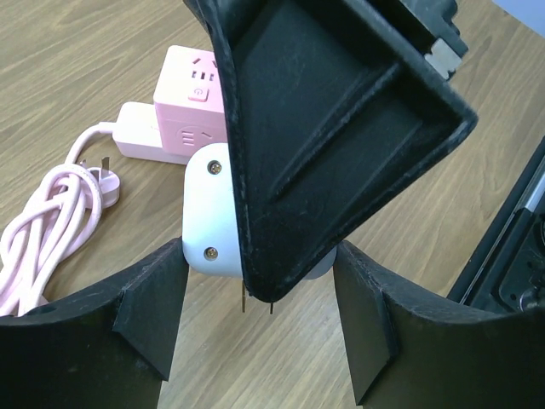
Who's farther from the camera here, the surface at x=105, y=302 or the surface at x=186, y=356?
The surface at x=186, y=356.
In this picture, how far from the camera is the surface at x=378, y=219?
Approximately 320 millimetres.
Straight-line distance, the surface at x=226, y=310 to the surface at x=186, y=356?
Approximately 45 millimetres.
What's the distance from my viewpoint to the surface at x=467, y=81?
Approximately 399 millimetres.
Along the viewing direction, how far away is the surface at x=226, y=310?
Approximately 272 millimetres.
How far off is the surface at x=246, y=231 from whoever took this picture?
Approximately 98 millimetres.
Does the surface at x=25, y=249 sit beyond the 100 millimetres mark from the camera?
Yes.
